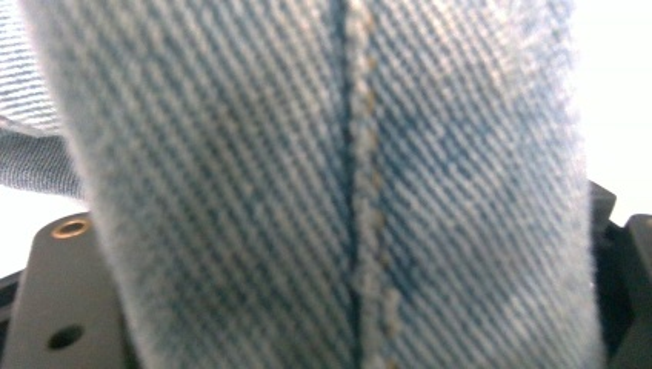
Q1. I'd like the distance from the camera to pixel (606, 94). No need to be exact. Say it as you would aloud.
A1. seven inches

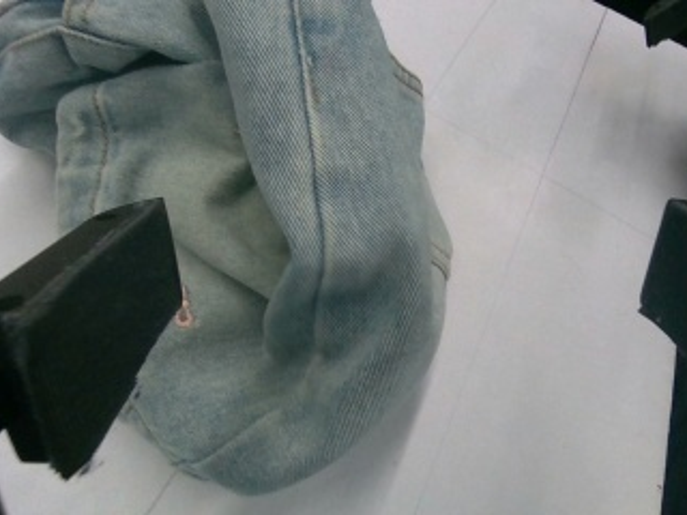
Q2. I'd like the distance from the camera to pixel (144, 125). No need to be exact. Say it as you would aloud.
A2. seven inches

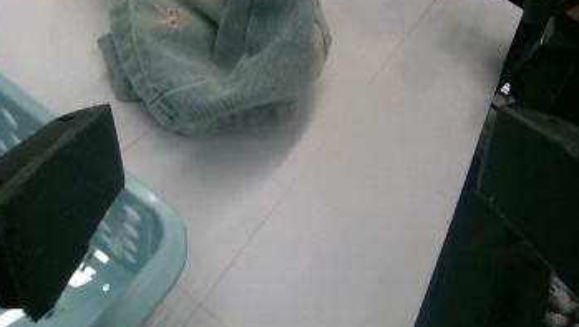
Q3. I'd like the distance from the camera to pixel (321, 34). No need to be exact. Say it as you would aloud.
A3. nine inches

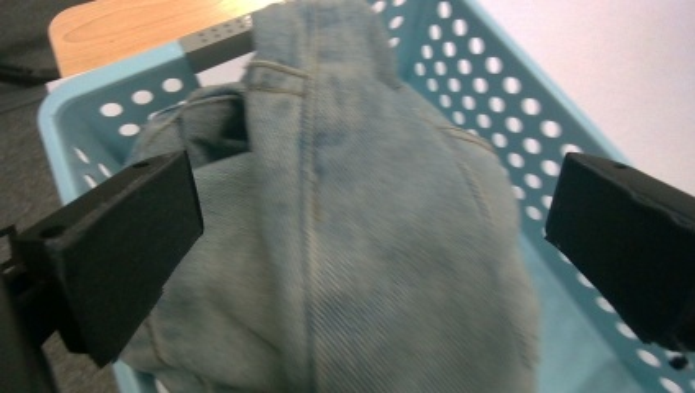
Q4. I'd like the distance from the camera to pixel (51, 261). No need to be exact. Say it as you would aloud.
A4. two inches

